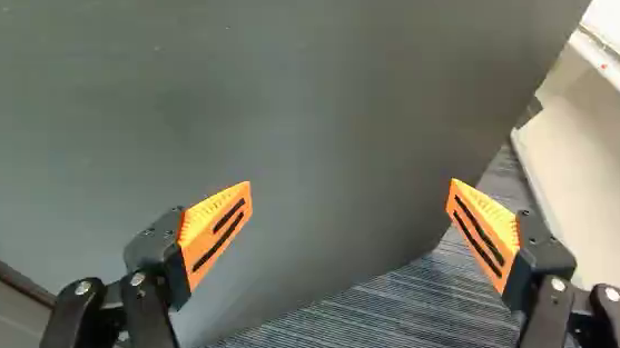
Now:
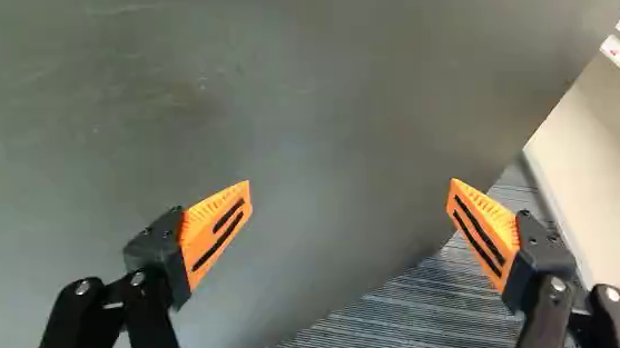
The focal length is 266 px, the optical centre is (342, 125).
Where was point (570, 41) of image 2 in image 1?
[532, 36]
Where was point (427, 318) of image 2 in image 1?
[418, 314]
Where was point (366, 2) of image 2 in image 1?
out of view
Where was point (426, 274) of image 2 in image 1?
[418, 272]
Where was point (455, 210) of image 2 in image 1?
on the gripper
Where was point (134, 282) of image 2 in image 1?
on the gripper
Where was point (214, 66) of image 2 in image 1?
[243, 13]
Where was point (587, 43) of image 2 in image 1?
[551, 41]
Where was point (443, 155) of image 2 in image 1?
[424, 130]
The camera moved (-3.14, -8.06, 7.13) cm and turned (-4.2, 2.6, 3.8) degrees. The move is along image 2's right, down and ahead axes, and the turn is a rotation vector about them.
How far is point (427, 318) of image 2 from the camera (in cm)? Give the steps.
Match in image 1: (418, 314)
Lens distortion: small
With the camera's turn undone = (418, 314) rotated by (4.2, -2.6, -3.8) degrees = (413, 279)
Shift in y = 279 - 318 = -39 px
Pixels from centre = 279 - 125 = 154 px
Depth = (focal length * move down - pixels from centre * move ahead) / shift = (266 * (-8.06) - 154 * 7.13) / (-39) = (-2143.96 - 1098.02) / (-39) = -3241.98 / (-39) = 83.1 cm
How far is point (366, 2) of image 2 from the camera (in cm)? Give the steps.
Match in image 1: out of view, so can't triangulate
Estimated depth: about 18.2 cm
